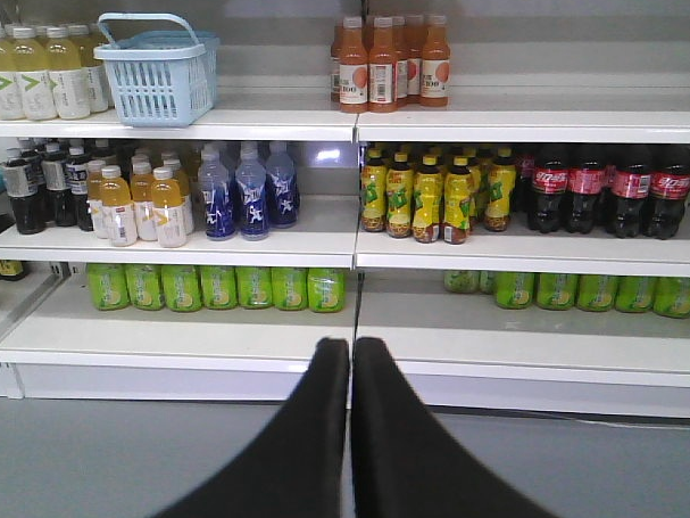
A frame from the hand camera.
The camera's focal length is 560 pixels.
please estimate depth for the coke located at x=584, y=190
I need it in m. Roughly is fine. Answer in JSON.
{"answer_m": 1.3}

